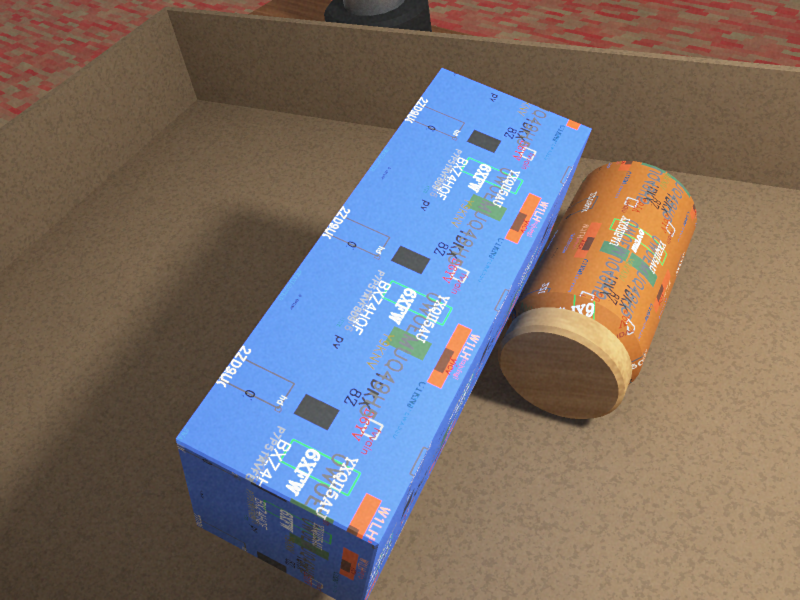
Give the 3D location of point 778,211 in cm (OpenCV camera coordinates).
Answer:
(20.7, -4.8, 47.1)

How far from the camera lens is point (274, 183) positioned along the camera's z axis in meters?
0.560

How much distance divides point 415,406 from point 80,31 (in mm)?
2562

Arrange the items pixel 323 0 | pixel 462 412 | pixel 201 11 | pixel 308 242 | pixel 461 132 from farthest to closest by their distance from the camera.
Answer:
pixel 323 0 > pixel 201 11 > pixel 308 242 > pixel 462 412 > pixel 461 132

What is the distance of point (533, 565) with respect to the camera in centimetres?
34.0

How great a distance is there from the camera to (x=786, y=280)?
433mm

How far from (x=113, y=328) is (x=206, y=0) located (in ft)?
7.522

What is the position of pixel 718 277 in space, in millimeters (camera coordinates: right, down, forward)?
(163, -12, 441)

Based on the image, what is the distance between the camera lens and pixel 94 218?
1.838 ft

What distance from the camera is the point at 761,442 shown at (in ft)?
1.201

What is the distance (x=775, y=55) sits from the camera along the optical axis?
6.177 feet

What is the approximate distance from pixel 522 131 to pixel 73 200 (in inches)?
13.73

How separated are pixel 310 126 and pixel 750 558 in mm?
405

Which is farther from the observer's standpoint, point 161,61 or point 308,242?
point 161,61

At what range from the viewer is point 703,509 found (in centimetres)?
34.7

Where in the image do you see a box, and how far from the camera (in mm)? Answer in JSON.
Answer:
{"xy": [380, 339], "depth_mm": 283}

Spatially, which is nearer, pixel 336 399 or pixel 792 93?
pixel 336 399

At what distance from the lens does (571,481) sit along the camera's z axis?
1.198ft
